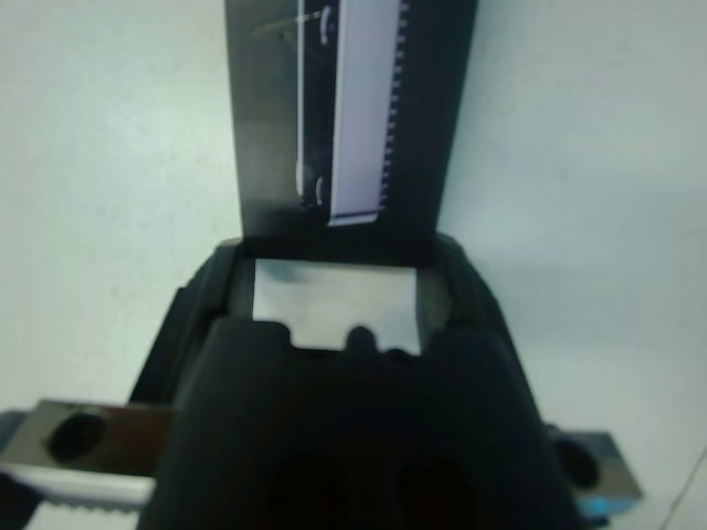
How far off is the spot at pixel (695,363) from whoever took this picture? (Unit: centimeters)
About 13.6 cm from the camera.
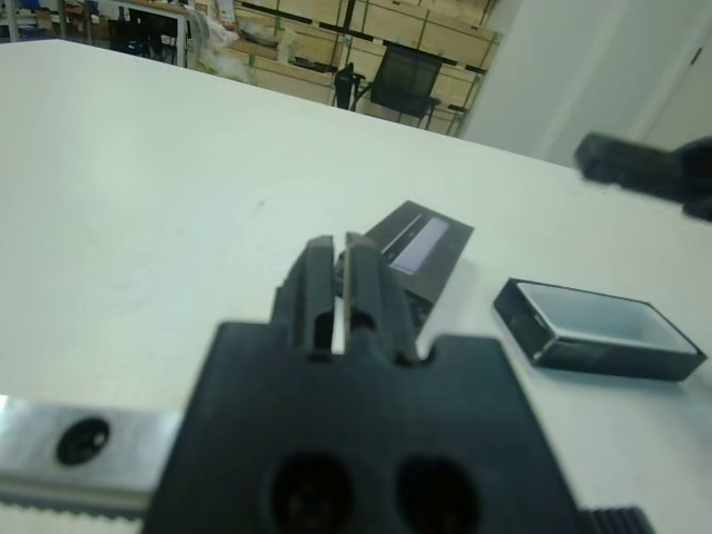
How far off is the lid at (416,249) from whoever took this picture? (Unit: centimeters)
About 19.2 cm from the camera.
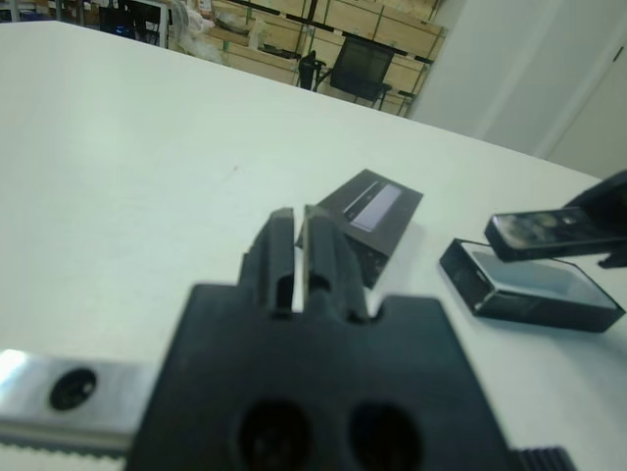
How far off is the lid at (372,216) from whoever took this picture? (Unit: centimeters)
About 18.6 cm from the camera.
